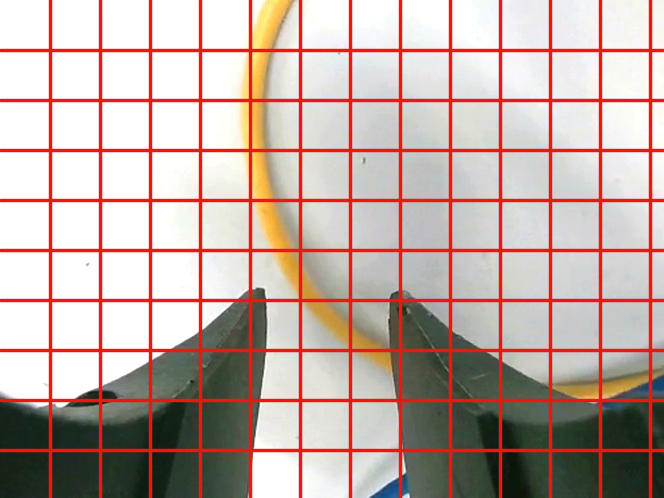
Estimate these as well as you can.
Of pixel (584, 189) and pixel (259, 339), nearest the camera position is pixel (259, 339).
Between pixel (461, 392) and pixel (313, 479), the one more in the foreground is pixel (461, 392).
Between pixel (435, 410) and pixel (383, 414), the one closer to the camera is pixel (435, 410).
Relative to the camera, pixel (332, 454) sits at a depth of 19.2 centimetres.
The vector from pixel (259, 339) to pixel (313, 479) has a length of 8.9 centimetres.
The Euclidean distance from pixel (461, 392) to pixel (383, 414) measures 11.5 centimetres.
